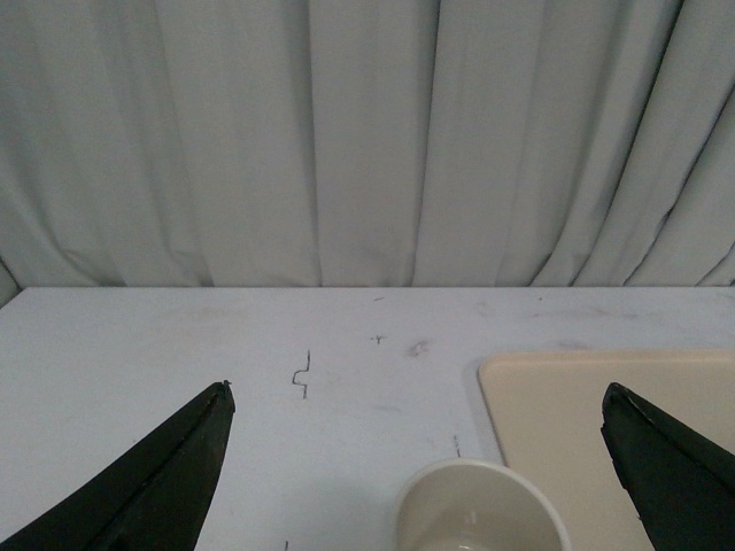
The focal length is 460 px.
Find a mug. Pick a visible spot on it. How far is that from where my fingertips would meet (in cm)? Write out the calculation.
Where the fingertips would meet: pixel (407, 378), depth: about 10.2 cm
Mug: pixel (479, 511), depth: about 30.0 cm
Ahead = object depth - fingertip depth = 30.0 - 10.2 = 19.8 cm
Right of the fingertips: about 6.5 cm
Down from the fingertips: about 13.0 cm
Distance = sqrt(ahead^2 + right^2 + down^2) = sqrt(19.8^2 + 6.5^2 + 13.0^2) = 24.6 cm
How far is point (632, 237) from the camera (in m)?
0.552
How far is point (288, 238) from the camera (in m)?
0.557
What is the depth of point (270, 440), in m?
0.401
